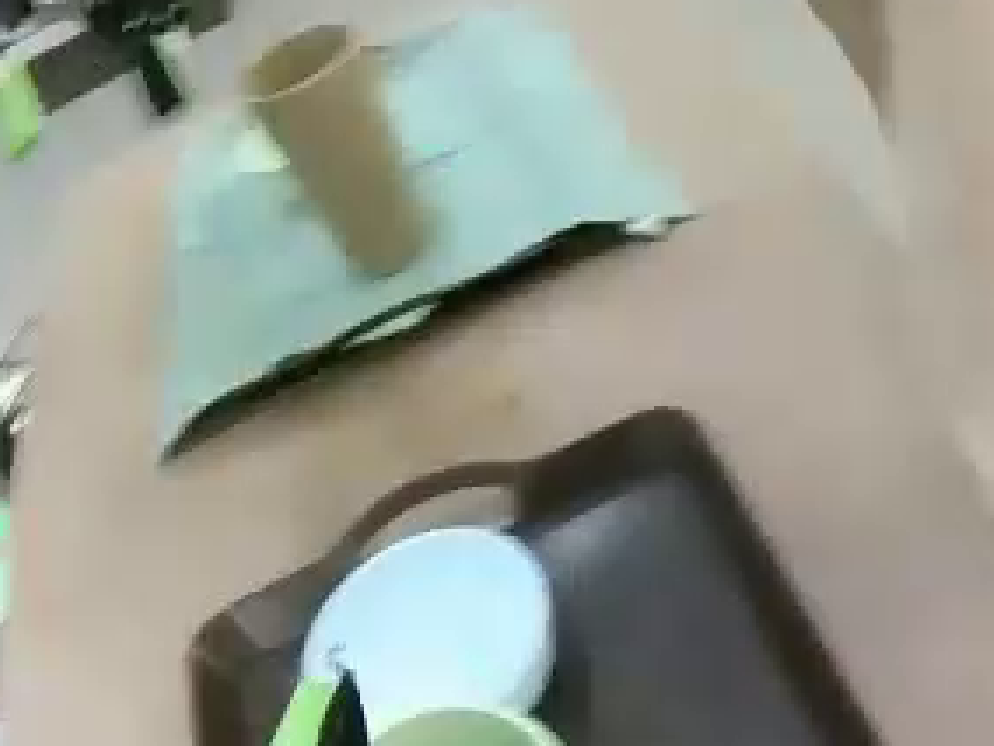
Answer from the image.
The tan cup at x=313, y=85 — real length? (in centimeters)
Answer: About 16.5 cm.
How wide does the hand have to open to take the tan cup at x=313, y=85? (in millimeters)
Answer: About 69 mm.
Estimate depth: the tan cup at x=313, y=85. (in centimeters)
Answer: About 72.5 cm.
